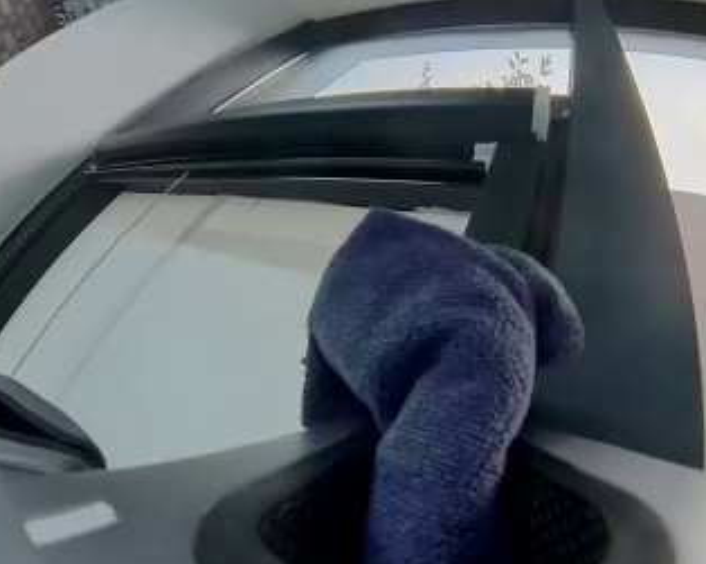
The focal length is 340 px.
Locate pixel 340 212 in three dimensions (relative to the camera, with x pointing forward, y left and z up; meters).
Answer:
(0.369, 0.015, 0.075)

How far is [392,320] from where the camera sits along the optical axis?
98 millimetres

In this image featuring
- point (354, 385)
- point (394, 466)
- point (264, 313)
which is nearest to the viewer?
point (394, 466)

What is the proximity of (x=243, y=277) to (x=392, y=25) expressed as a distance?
1.038m

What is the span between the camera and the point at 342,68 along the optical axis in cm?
109.9

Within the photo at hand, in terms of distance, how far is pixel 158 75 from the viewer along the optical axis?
0.772 meters

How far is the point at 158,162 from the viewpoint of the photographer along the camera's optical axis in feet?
1.563

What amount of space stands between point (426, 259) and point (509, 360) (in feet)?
0.128

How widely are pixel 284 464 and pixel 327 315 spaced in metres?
0.048

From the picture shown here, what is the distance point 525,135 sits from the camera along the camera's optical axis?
201 millimetres

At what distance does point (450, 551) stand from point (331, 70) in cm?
133.9

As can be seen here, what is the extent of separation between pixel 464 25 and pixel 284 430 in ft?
3.674

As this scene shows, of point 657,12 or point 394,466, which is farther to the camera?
point 657,12

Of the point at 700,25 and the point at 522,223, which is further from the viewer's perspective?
the point at 700,25

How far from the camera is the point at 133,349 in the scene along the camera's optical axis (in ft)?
1.151

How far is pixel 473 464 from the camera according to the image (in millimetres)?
71

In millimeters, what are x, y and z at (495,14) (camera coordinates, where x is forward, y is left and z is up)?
(756, -373, 781)

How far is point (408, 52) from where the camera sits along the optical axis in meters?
0.956

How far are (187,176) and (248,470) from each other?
0.424 meters

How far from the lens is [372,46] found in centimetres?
99.6

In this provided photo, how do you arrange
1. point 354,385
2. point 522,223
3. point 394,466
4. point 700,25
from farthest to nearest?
point 700,25 > point 522,223 > point 354,385 > point 394,466

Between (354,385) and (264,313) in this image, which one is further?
(264,313)

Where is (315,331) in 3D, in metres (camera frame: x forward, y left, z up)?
(0.114, 0.012, -0.016)
